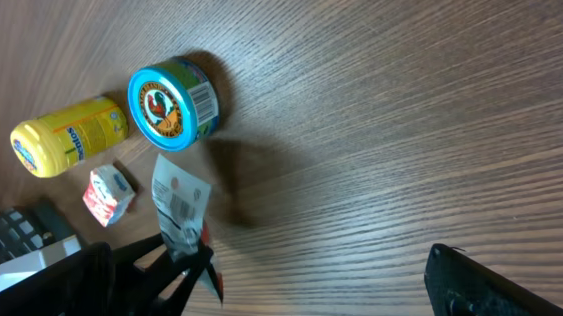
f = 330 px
the yellow bottle near (58,139) measured width	5.0 cm.
